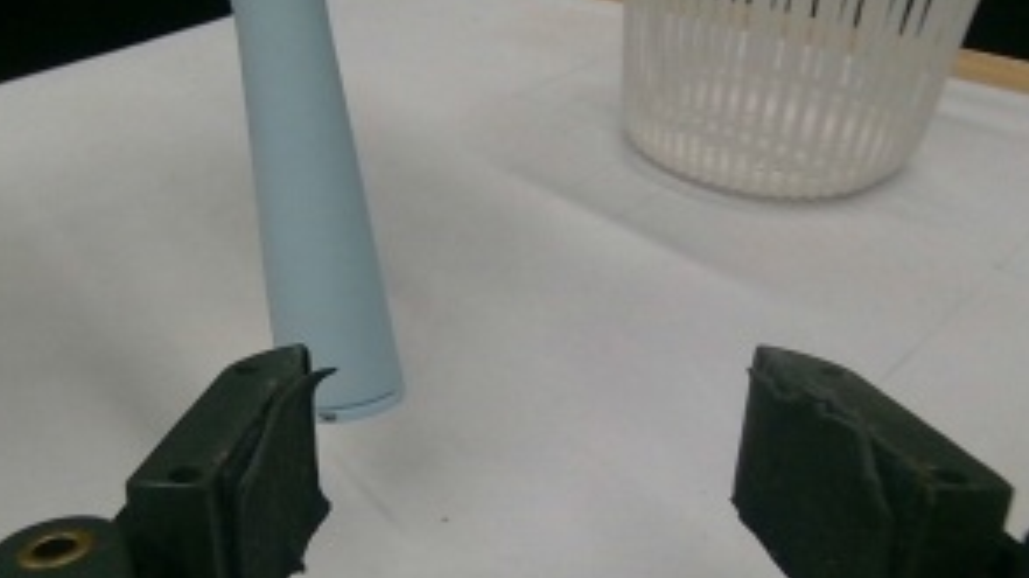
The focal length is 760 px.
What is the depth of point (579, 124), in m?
0.369
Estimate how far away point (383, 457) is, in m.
0.220
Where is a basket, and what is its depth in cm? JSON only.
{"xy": [792, 68], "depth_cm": 26.7}
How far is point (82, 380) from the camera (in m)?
0.256
